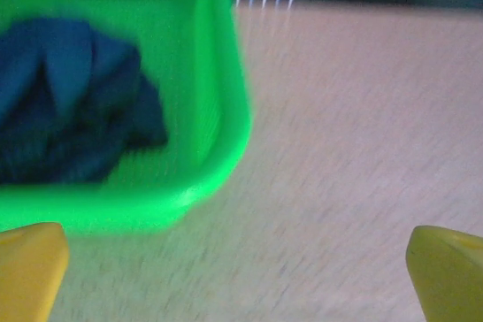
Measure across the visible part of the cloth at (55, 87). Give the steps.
True span ≈ 10.7 cm
Edge pixels: (54, 18), (58, 181)
Apparent span = √((58 − 54)² + (181 − 18)²) = 163 px
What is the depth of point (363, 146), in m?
0.310
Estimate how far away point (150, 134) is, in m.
0.270
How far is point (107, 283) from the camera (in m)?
0.221
